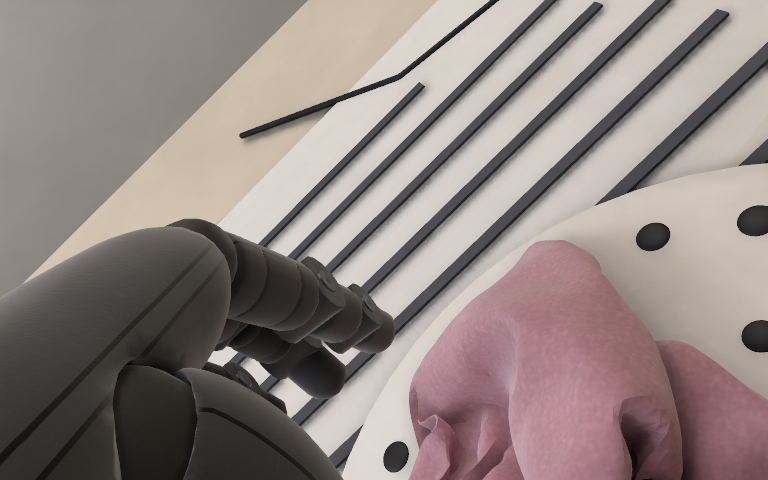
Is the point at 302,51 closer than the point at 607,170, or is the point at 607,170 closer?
the point at 607,170

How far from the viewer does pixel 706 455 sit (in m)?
0.21

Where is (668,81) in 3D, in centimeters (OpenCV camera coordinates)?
(15.5, -8.7, 35.6)

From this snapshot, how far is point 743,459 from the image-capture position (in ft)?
0.67

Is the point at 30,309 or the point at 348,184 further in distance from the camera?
the point at 348,184

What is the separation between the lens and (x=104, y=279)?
0.10 m

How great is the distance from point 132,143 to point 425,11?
3.894ft

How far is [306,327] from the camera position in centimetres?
17.4

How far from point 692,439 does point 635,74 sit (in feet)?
0.75

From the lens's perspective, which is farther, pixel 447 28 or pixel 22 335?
pixel 447 28

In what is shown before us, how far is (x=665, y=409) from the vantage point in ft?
0.67

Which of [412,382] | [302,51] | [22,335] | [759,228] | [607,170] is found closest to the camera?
[22,335]

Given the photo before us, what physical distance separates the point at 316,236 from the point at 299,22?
13.78 inches

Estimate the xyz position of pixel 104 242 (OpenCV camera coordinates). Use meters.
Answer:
(-0.049, 0.000, 0.113)

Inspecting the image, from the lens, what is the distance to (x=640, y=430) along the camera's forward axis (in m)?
0.21

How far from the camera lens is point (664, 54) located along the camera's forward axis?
36.8cm

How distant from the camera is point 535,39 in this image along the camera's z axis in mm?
445

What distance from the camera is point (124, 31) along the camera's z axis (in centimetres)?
142.3

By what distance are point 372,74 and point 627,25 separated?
22.3 cm

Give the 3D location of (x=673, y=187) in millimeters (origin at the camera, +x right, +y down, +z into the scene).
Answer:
(136, -25, 306)

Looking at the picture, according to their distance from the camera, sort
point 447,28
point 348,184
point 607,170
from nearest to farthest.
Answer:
point 607,170
point 348,184
point 447,28

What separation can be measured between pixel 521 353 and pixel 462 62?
0.30 m

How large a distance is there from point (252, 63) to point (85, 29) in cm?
85.1
